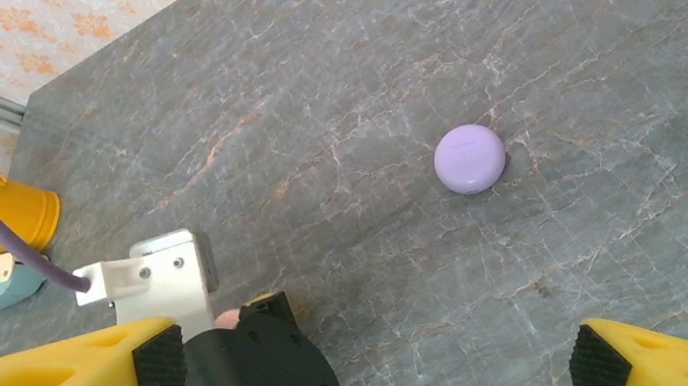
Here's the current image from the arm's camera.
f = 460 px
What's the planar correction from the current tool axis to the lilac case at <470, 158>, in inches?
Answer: right 2.5in, down 2.2in
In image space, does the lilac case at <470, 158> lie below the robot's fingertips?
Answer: no
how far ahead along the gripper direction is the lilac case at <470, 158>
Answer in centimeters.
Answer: 20.9cm
